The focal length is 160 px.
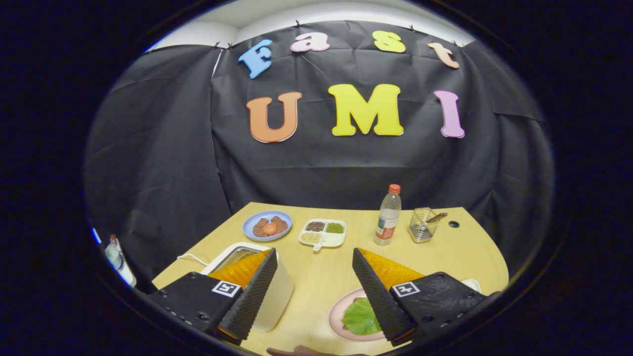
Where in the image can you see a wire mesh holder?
[423,224]

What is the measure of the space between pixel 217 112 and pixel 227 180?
52.1cm

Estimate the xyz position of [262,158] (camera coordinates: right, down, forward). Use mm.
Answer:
(-325, -140, 834)

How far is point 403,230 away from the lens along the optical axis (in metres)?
0.509

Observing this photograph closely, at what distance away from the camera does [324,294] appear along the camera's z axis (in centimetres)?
28.9

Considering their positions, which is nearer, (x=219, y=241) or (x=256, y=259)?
(x=256, y=259)

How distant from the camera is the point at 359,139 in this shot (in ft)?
2.363

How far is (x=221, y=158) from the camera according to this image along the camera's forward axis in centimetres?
85.5

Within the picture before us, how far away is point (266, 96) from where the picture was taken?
0.735m

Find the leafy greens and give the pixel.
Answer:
(360, 316)

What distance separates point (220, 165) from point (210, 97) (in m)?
0.554

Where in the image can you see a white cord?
[189,254]

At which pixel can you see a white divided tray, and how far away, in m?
[323,233], 0.540 m

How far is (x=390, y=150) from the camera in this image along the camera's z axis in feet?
2.310

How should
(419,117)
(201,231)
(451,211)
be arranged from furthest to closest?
1. (201,231)
2. (419,117)
3. (451,211)

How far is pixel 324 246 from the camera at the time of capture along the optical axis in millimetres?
481

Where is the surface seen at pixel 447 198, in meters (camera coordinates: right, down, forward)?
(0.737, 0.114, 0.706)

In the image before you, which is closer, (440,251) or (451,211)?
(440,251)

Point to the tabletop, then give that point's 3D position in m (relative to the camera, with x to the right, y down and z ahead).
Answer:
(321, 277), at (0.001, 0.297, 0.354)

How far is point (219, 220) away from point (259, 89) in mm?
960

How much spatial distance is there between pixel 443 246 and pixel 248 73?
1.388m

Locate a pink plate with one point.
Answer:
[336, 309]

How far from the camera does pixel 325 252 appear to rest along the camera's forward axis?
0.456 metres
